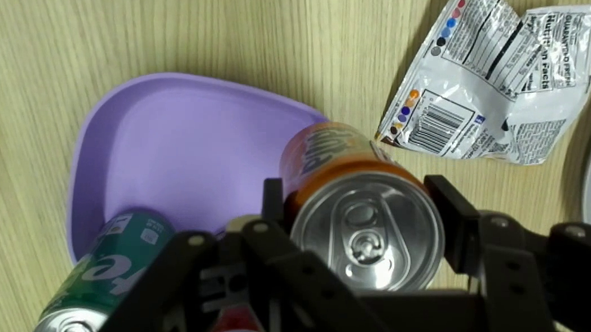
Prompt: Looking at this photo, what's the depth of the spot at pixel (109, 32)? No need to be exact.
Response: 26cm.

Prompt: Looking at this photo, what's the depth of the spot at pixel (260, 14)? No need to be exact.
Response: 26cm.

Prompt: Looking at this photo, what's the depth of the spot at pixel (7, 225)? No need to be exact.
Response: 30cm.

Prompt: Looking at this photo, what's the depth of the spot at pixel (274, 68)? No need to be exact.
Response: 27cm.

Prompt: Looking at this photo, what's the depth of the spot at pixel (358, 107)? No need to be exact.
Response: 29cm.

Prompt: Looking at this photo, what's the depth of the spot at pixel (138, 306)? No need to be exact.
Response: 9cm.

